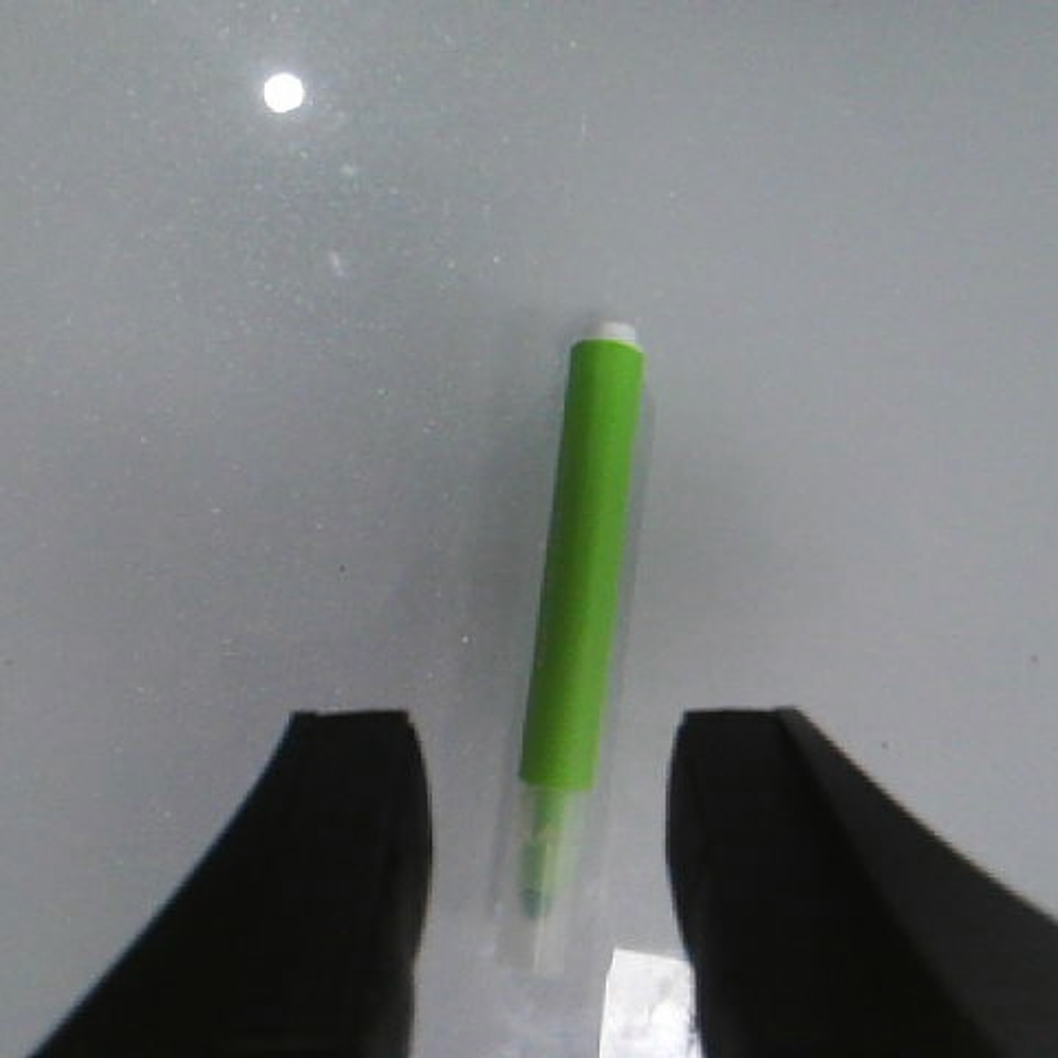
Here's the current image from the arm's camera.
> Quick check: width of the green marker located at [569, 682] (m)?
0.016 m
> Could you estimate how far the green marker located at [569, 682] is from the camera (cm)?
22.0 cm
